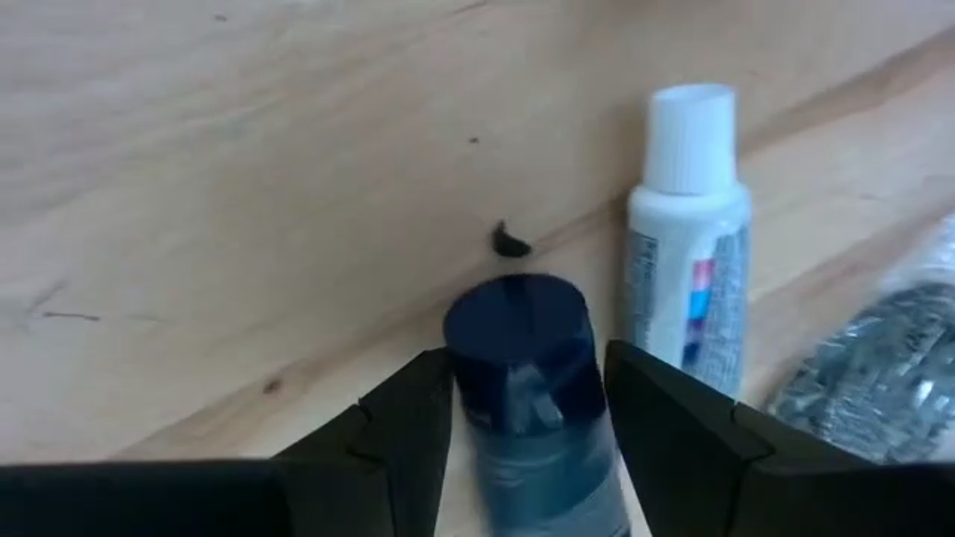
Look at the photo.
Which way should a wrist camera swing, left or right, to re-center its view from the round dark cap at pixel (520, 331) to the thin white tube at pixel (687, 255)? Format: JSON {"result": "right"}
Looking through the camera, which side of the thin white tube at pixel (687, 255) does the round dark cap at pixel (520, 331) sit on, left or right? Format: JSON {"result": "left"}
